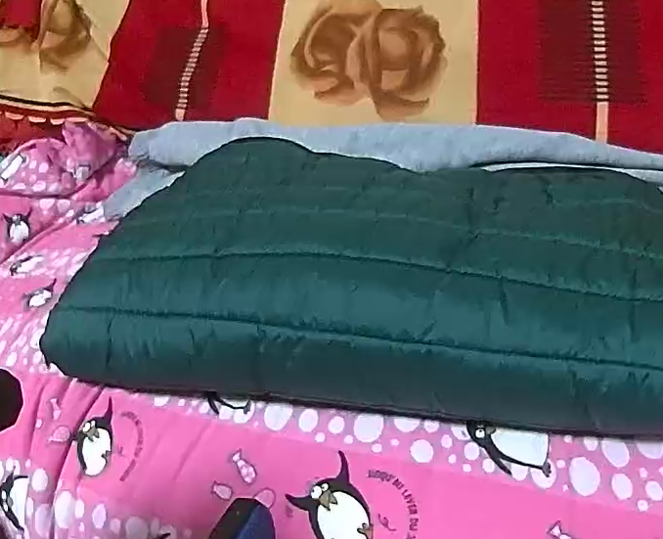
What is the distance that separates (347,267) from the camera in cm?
35.5

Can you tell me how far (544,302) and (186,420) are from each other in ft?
0.799

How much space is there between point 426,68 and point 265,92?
220mm

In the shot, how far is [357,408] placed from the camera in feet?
1.214

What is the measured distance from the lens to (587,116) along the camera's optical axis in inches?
24.06

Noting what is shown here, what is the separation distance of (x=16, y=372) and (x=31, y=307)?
0.337 ft

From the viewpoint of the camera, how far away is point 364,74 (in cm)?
72.4

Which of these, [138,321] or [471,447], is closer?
[471,447]

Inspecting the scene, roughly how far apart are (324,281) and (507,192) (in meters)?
0.178

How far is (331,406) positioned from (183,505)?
11.3cm

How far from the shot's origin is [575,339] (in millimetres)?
299

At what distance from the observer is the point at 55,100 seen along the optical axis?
2.526 ft

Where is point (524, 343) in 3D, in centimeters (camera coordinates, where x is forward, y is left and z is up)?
(30.4, -10.1, -3.9)

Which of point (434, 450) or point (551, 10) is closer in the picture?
point (434, 450)

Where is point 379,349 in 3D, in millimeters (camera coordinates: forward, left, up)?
(327, -26, -44)

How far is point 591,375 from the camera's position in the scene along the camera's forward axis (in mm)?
293

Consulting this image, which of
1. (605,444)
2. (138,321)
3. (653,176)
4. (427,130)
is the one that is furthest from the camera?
(427,130)

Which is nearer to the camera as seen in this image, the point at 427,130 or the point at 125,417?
the point at 125,417

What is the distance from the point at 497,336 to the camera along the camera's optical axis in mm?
309

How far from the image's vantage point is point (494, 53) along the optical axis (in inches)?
25.72

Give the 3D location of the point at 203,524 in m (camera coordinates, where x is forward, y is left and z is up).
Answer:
(0.334, 0.082, -0.147)

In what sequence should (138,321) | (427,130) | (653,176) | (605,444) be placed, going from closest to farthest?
1. (605,444)
2. (138,321)
3. (653,176)
4. (427,130)

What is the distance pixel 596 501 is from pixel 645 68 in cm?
50.3
